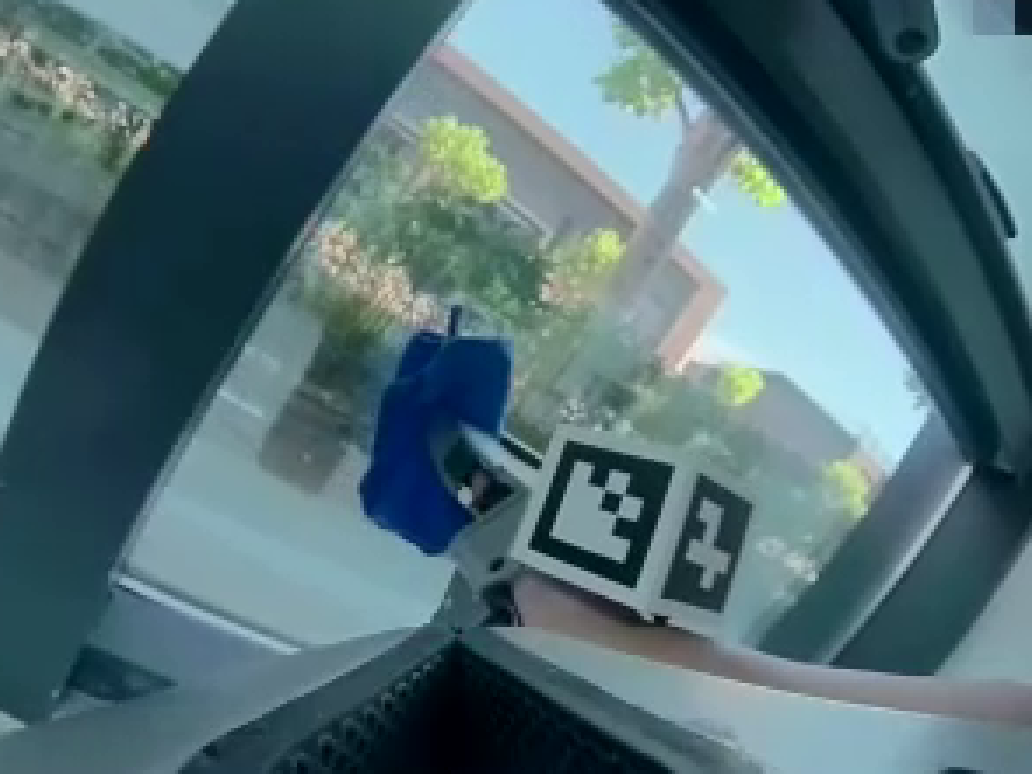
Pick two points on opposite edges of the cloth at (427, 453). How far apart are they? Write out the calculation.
Actual span ≈ 13.4 cm
Edge pixels: (401, 532), (466, 336)
Span in the image = √((466 - 401)² + (532 - 336)²) = 206 px
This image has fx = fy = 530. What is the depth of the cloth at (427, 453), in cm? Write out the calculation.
Depth = focal length · actual span / span in the image = 530 · 13.4 / 206 = 34.5 cm
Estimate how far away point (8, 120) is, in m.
0.26
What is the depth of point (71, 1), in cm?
24.5
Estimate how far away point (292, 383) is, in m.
0.38
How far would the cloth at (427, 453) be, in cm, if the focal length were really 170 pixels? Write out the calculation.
Depth = focal length · actual span / span in the image = 170 · 13.4 / 206 = 11.1 cm
